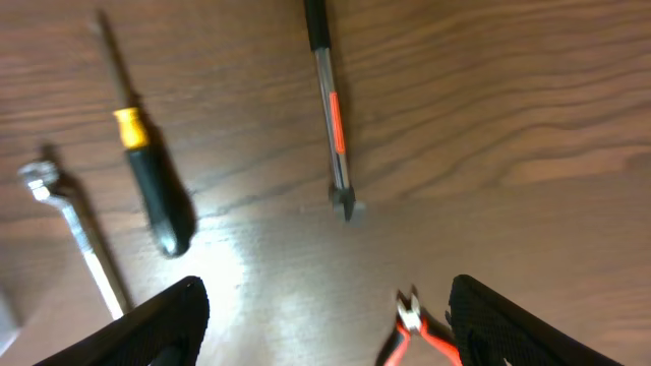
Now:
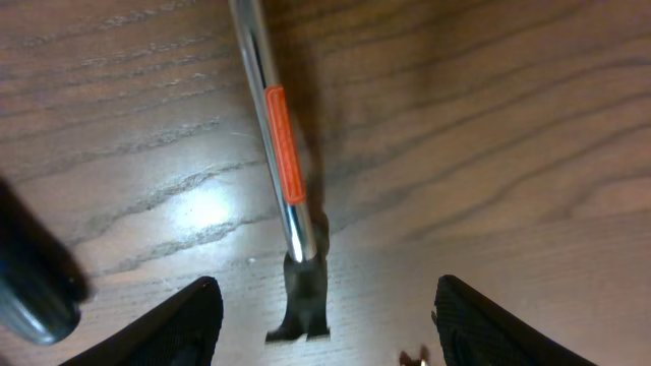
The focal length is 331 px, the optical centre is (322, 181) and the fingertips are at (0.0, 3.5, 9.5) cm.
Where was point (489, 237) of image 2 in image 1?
[450, 198]
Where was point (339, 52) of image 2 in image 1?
[361, 81]
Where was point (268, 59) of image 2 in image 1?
[331, 77]
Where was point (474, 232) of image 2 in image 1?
[440, 193]
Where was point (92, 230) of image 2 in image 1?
[205, 184]
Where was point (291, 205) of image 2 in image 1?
[337, 154]
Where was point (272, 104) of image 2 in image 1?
[332, 100]
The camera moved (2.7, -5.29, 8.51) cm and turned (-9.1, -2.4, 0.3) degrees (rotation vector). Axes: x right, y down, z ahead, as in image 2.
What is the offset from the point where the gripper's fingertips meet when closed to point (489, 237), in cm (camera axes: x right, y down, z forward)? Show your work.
In image 1: (450, 198)
Lens distortion: small
Without the rotation = (450, 198) rotated by (9.1, 2.4, -0.3) degrees = (467, 144)
Parallax in y = 144 - 237 = -93 px
Pixels from centre = 144 - 181 = -37 px
Depth = (focal length * move down - pixels from centre * move ahead) / parallax = (331 * (-5.29) - (-37) * 8.51) / (-93) = (-1750.99 - (-314.87)) / (-93) = -1436.12 / (-93) = 15.4 cm
Right of the camera = (x - centre x) * depth / focal length = (489 - 322) * 15.4 / 331 = 7.8 cm
Down from the camera = (y - centre y) * depth / focal length = (237 - 181) * 15.4 / 331 = 2.6 cm
From the fingertips = (right, down, depth) - fingertips = (7.8, 2.6, 15.4) - (0.0, 3.5, 9.5) = (7.8, -0.9, 5.9) cm
Is that point where the fingertips would close? no
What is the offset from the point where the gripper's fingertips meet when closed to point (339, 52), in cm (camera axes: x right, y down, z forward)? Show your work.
In image 1: (361, 81)
Lens distortion: small
Without the rotation = (361, 81) rotated by (9.1, 2.4, -0.3) degrees = (377, 19)
Parallax in x = 377 - 339 = 38 px
Pixels from centre = 377 - 322 = 55 px
Depth = (focal length * move right - pixels from centre * move ahead) / parallax = (331 * 2.7 - 55 * 8.51) / 38 = (893.7 - 468.05) / 38 = 425.65 / 38 = 11.2 cm
Right of the camera = (x - centre x) * depth / focal length = (339 - 322) * 11.2 / 331 = 0.6 cm
Down from the camera = (y - centre y) * depth / focal length = (52 - 181) * 11.2 / 331 = -4.4 cm
From the fingertips = (right, down, depth) - fingertips = (0.6, -4.4, 11.2) - (0.0, 3.5, 9.5) = (0.6, -7.9, 1.7) cm
Is that point where the fingertips would close? no
